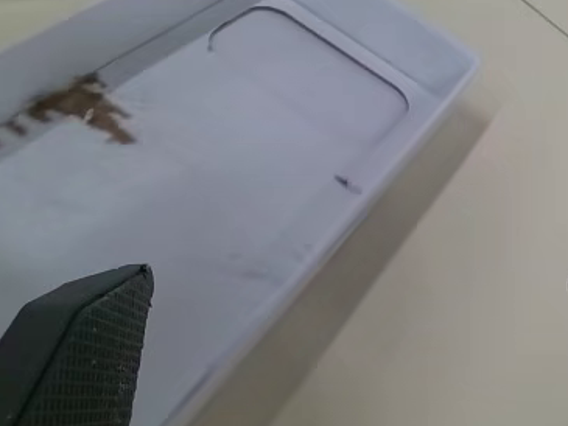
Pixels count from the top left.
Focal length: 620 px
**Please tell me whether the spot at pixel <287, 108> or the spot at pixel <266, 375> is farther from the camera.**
the spot at pixel <287, 108>

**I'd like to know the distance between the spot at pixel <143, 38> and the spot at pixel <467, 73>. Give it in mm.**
116 millimetres

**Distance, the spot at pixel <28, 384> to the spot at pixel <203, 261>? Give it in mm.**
114 millimetres

